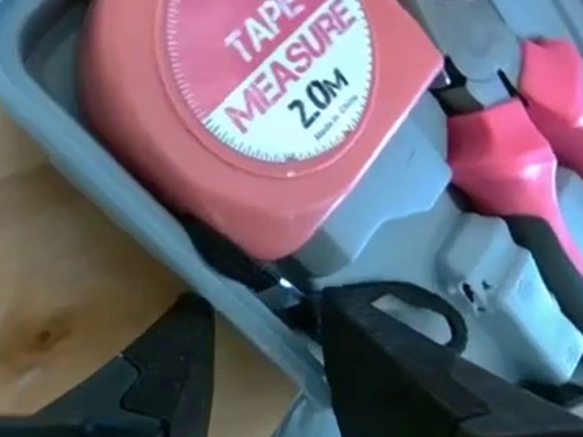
Of the tape measure at (246, 66) and pixel (462, 148), the one with the larger depth is pixel (462, 148).
Pixel (31, 262) is at a depth of 9.4 cm.
Of pixel (105, 113) and pixel (71, 337), the more distant from the viewpoint is pixel (71, 337).
From where the picture was taken, pixel (328, 38) is about 8.6 cm away.
Between pixel (105, 113) and the tape measure at (246, 66), the distance is 2.2 cm.
Seen from the camera, pixel (162, 215) lies at a depth of 7.9 cm.
From the viewpoint of this photo, pixel (115, 41) is 7.2 cm away.
Pixel (462, 148) and pixel (31, 262) sit about 9.2 cm from each other.
